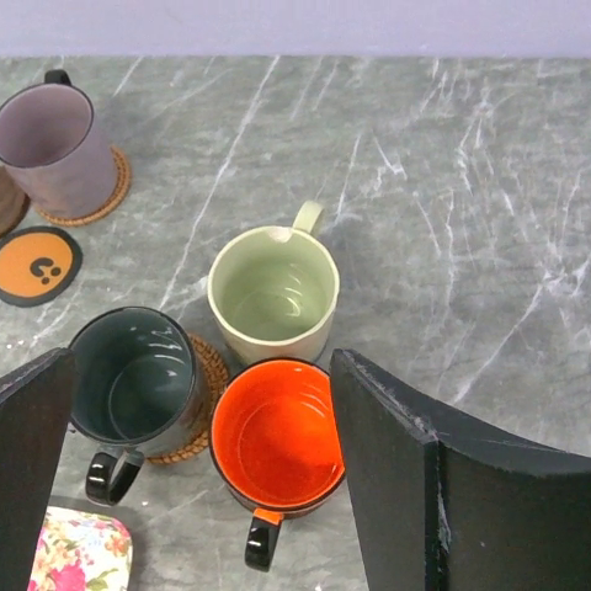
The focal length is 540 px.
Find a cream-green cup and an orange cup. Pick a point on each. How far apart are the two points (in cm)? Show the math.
Cream-green cup: pixel (272, 286), depth ~ 42.5 cm
Orange cup: pixel (276, 454), depth ~ 38.7 cm
Difference across the image ~ 12.3 cm
Depth difference = 42.5 - 38.7 = 3.8 cm
Total distance = sqrt(difference across the image**2 + depth difference**2) = sqrt(12.3**2 + 3.8**2) = 12.9 cm
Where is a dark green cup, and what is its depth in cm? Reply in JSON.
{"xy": [138, 406], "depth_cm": 40.4}
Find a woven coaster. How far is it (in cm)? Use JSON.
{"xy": [123, 169], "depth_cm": 52.0}
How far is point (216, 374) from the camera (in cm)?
42.2
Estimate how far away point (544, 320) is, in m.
0.418
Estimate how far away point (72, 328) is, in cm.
46.1
